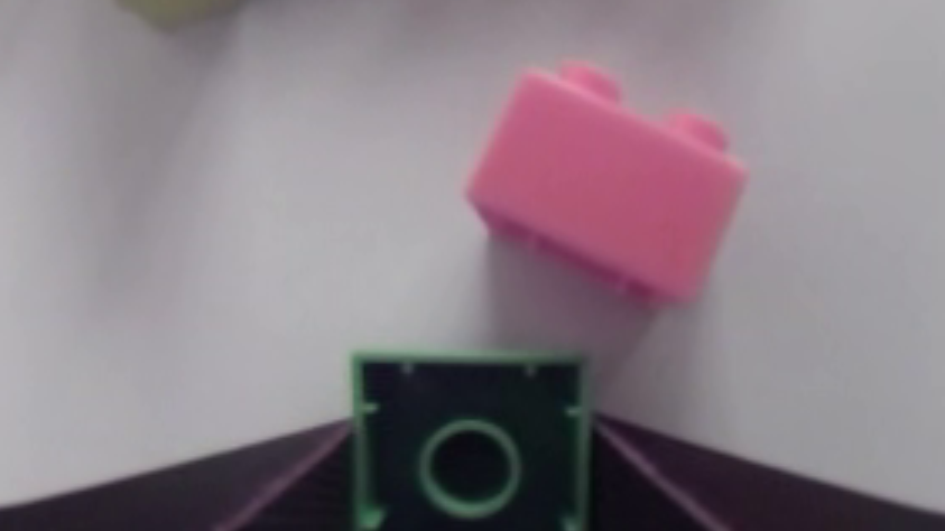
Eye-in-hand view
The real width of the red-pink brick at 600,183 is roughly 20 mm.
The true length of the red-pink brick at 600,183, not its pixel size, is 31 mm.
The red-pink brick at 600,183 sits 93 mm from the camera.
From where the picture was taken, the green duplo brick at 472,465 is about 99 mm away.
